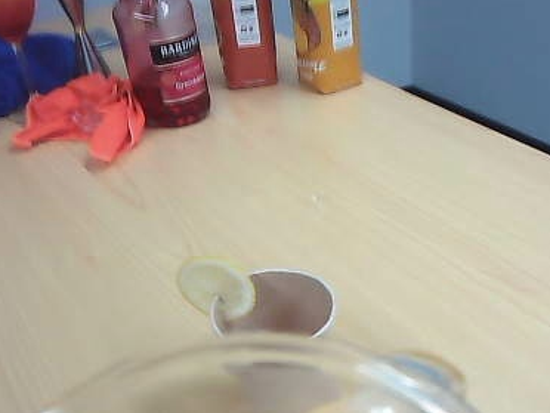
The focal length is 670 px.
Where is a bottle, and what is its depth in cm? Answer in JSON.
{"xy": [155, 22], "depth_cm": 74.5}
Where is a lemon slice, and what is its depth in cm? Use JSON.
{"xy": [204, 280], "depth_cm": 40.4}
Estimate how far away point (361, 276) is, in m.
0.569
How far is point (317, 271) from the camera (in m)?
0.577
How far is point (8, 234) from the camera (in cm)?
64.7
